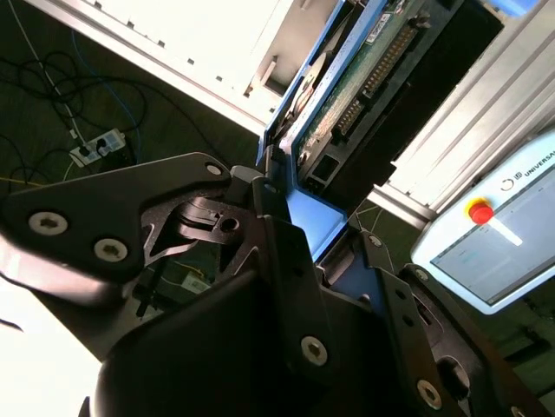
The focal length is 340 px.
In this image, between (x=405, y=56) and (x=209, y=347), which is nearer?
(x=209, y=347)

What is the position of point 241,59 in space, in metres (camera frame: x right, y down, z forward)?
(-0.043, -0.182, 0.424)

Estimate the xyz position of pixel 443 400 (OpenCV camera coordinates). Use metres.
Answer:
(0.035, 0.041, 0.071)

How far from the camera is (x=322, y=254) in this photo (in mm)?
139

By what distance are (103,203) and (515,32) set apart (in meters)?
0.503

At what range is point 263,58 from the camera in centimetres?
41.9

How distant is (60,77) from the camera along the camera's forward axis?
1233 millimetres

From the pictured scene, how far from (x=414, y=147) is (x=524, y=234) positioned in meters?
0.223

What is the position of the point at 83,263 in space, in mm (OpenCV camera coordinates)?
(-36, 11, 63)

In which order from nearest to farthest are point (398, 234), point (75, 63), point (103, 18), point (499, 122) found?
point (103, 18) < point (499, 122) < point (75, 63) < point (398, 234)

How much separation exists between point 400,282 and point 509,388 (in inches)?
1.43

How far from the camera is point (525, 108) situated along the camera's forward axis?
44.8cm

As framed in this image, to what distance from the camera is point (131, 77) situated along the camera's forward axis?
123.4cm

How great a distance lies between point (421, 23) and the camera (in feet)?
0.351

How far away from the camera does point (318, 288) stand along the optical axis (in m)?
0.082

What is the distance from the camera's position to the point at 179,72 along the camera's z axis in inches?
17.04

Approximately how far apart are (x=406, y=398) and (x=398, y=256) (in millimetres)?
1685

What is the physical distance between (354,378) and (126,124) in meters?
1.424

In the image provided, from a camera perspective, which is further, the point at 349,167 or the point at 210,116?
the point at 210,116

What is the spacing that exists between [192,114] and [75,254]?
4.311ft

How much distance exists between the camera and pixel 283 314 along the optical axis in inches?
2.76

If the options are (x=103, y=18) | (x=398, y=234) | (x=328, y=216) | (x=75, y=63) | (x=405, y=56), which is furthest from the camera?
(x=398, y=234)

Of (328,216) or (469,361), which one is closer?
(469,361)
